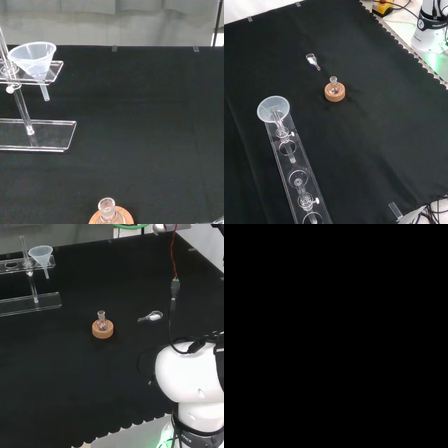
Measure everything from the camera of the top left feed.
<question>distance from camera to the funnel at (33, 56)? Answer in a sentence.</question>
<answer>I'd estimate 22.3 inches.</answer>
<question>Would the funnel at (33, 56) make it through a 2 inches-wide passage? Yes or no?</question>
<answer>No.</answer>
